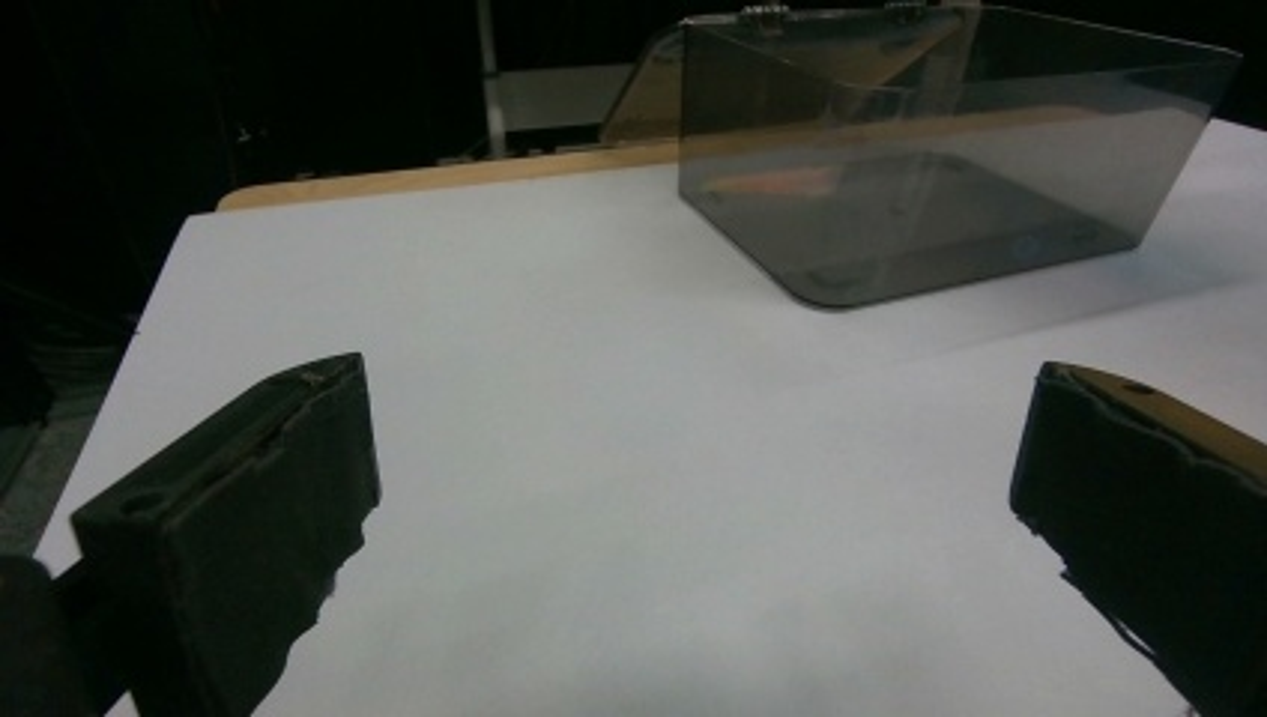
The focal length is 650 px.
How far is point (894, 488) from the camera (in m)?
0.214
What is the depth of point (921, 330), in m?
0.289
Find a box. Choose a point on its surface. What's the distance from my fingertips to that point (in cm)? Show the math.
Where the fingertips would meet: at (688, 402), depth ≈ 11.4 cm
Box: at (930, 147), depth ≈ 26.1 cm
Ahead = object depth - fingertip depth = 26.1 - 11.4 = 14.7 cm
Right of the fingertips ≈ 11.1 cm
Down from the fingertips ≈ -9.3 cm
Straight-line distance = √(ahead² + right² + down²) = √(14.7² + 11.1² + (-9.3)²) = 20.6 cm
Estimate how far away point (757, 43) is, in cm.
38.6
